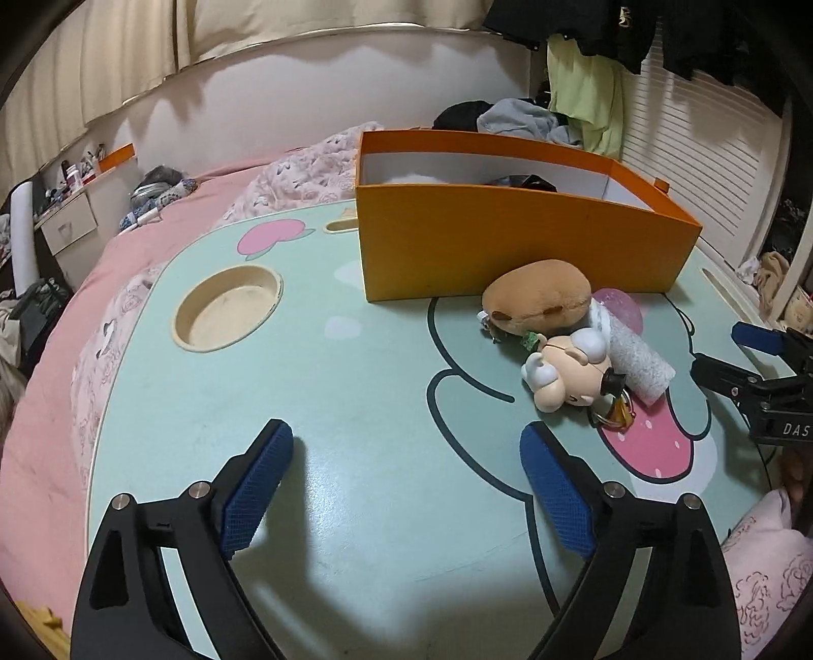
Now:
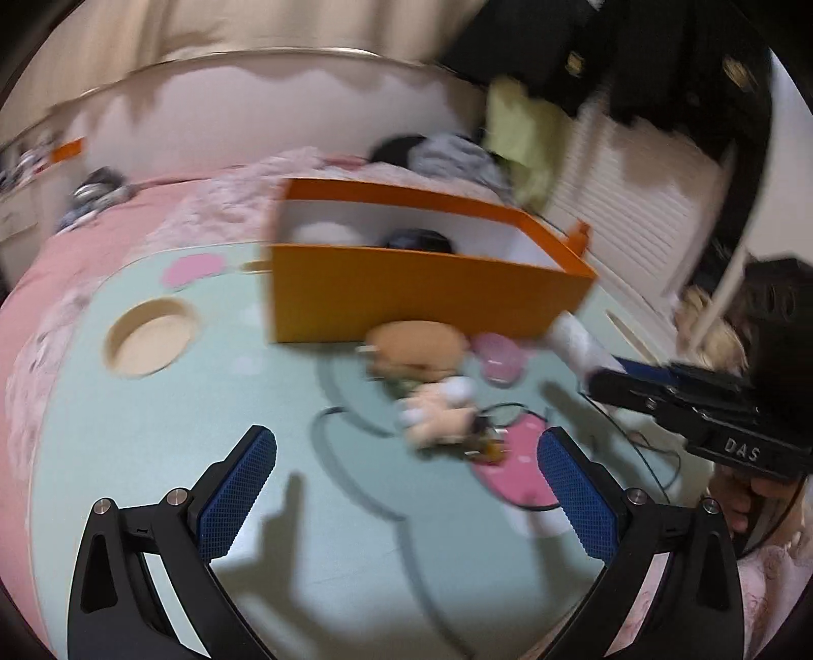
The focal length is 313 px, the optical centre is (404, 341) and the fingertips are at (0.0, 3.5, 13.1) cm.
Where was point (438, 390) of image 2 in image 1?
[573, 342]
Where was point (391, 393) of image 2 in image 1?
[511, 351]
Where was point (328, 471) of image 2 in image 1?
[445, 442]
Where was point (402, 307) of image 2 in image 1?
[513, 256]
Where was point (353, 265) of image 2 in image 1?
[455, 206]
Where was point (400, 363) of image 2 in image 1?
[525, 312]
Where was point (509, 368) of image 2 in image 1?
[631, 324]
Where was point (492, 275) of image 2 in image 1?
[606, 219]
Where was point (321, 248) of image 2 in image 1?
[416, 186]
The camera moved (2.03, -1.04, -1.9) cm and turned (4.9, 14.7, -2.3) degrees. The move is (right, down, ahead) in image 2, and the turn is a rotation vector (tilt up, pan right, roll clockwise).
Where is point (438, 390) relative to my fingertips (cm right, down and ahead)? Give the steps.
Match in image 1: (573, 342)
Lens distortion: too large to triangulate
Estimated depth ≈ 14.9 cm
Right of the camera = (x − centre x) × depth ÷ focal length = (438 − 404) × 14.9 ÷ 313 = 1.6 cm
Down from the camera = (y − centre y) × depth ÷ focal length = (390 − 341) × 14.9 ÷ 313 = 2.3 cm
Offset = (right, down, depth) − fingertips = (1.6, 2.3, 14.9) − (0.0, 3.5, 13.1) = (1.6, -1.2, 1.8) cm
Between the fingers? no
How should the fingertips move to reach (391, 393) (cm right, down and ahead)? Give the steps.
Match in image 1: (511, 351)
Lens distortion: too large to triangulate
Estimated depth ≈ 17.8 cm
Right of the camera = (x − centre x) × depth ÷ focal length = (391 − 404) × 17.8 ÷ 313 = -0.7 cm
Down from the camera = (y − centre y) × depth ÷ focal length = (393 − 341) × 17.8 ÷ 313 = 3.0 cm
Offset = (right, down, depth) − fingertips = (-0.7, 3.0, 17.8) − (0.0, 3.5, 13.1) = (-0.7, -0.5, 4.7) cm
Between the fingers? no
